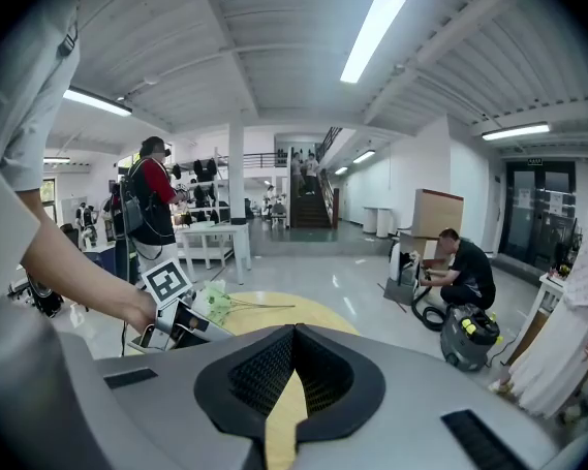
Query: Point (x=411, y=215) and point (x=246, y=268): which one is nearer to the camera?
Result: Point (x=246, y=268).
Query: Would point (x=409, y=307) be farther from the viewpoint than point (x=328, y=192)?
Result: No.
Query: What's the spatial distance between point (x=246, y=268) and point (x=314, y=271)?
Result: 1.16 metres.
